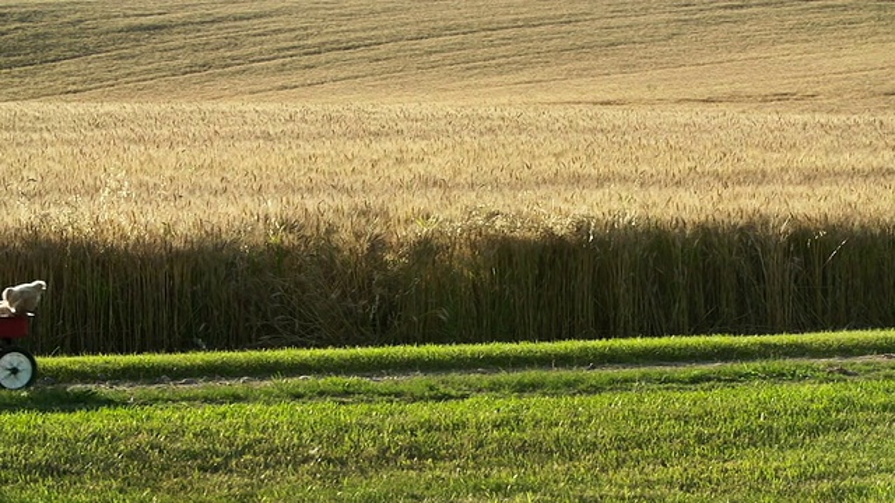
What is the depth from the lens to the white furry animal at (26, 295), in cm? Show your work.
Edge pixels: (0, 295), (45, 291)
Actual size across the view ≈ 27.7 cm
Apparent size = √((45 - 0)² + (295 - 291)²) = 45 px
Focal length ≈ 2690 px
Distance = focal length × actual size / apparent size = 2690 × 27.7 / 45 = 1655.8 cm
